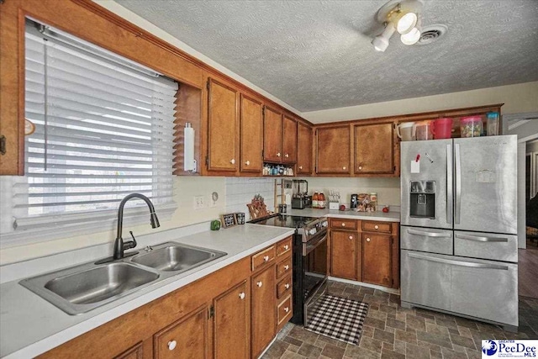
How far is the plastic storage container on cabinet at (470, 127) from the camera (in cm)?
253.9
